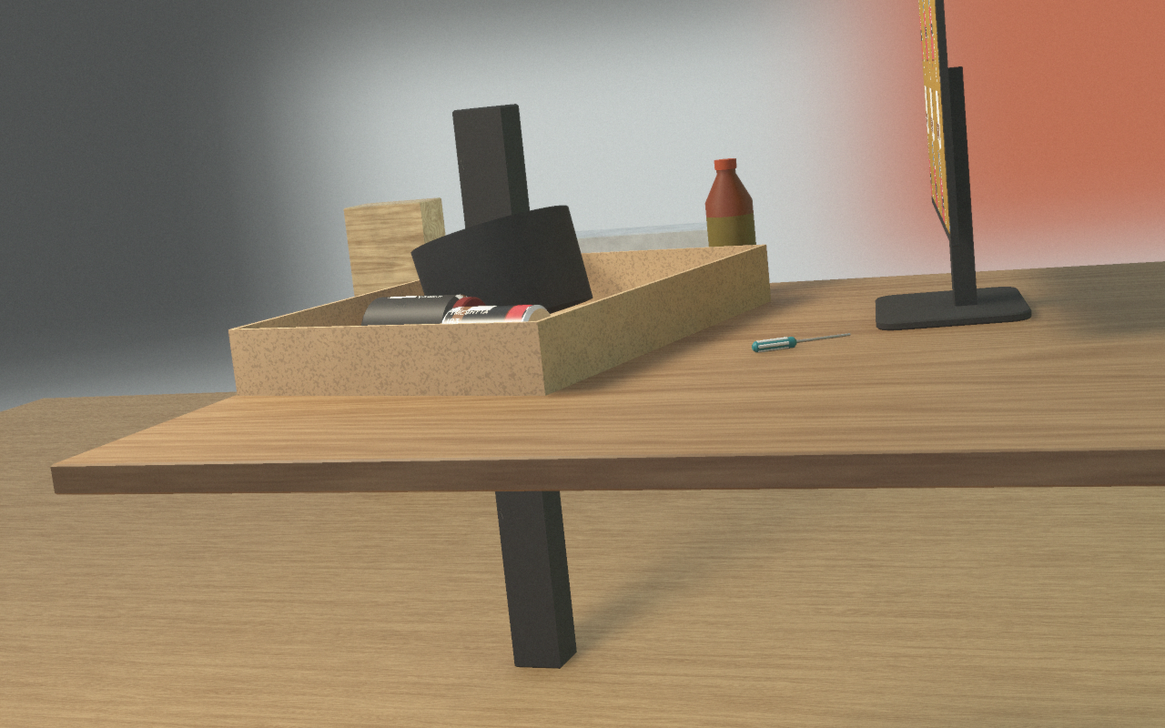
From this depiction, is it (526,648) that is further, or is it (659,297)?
(526,648)

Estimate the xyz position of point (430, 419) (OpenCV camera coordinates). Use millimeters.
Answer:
(-146, 54, 1583)

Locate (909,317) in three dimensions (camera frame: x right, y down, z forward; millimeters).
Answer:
(367, -53, 1846)

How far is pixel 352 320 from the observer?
202.1cm

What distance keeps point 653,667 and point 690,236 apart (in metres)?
1.830

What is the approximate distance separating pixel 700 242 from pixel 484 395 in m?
3.330

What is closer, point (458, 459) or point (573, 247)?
point (458, 459)

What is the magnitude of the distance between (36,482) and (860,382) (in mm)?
5023

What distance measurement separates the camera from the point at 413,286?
84.09 inches

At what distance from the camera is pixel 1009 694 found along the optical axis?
122.74 inches

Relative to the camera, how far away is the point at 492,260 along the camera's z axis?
1903 mm

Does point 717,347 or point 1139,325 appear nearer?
point 1139,325

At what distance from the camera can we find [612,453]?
53.40 inches

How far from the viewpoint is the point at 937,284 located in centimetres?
215.9

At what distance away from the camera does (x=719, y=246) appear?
2.215 m

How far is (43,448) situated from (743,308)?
5.213m

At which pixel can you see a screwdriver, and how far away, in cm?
(786, 342), 177.0 cm

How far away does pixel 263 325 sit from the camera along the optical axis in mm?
1875
